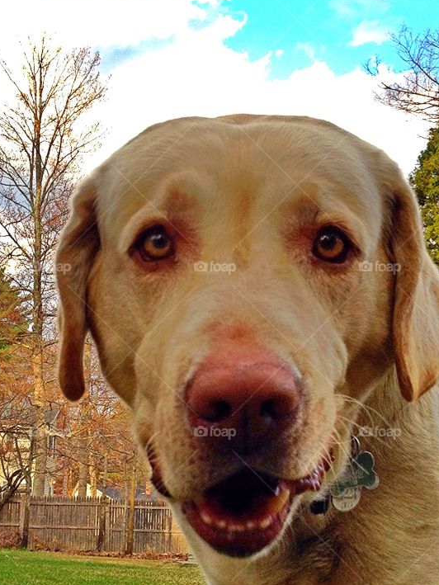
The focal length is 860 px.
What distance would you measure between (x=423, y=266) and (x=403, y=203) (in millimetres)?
199

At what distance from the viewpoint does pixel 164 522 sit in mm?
24531

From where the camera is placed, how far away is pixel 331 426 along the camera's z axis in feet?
6.64

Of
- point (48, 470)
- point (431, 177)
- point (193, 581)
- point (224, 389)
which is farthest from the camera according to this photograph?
point (48, 470)

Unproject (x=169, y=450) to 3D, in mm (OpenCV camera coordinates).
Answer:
(-114, 360, 1929)

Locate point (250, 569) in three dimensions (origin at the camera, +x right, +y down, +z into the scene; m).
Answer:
(0.09, 0.77, 2.31)

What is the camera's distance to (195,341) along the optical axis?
74.0 inches

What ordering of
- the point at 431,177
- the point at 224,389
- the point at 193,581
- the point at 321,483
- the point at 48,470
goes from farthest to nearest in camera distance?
the point at 48,470, the point at 431,177, the point at 193,581, the point at 321,483, the point at 224,389

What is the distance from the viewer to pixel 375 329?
2408 mm

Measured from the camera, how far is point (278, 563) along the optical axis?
2285mm

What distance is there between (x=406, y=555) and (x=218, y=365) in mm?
836

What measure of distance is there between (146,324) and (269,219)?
436 millimetres

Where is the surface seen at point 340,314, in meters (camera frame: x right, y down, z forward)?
(0.32, 0.06, 2.29)

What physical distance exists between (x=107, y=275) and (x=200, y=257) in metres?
0.42

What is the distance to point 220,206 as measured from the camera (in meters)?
2.30

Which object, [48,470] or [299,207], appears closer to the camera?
[299,207]

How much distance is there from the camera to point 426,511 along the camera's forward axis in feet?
7.34

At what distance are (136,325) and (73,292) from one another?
1.37ft

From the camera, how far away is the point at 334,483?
225 centimetres

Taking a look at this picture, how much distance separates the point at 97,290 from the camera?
2.67 m

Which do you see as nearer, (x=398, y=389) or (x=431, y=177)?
(x=398, y=389)

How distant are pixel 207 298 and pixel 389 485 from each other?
0.72 metres

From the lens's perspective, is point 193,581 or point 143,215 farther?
point 193,581
